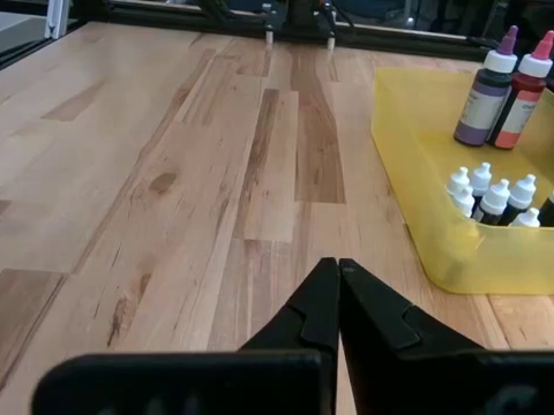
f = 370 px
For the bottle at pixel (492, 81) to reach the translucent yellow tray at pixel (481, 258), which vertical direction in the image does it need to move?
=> Down
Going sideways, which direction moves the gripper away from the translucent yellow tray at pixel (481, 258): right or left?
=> Left
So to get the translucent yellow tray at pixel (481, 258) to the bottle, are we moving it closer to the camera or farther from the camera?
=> Farther
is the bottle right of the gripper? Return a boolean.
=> True
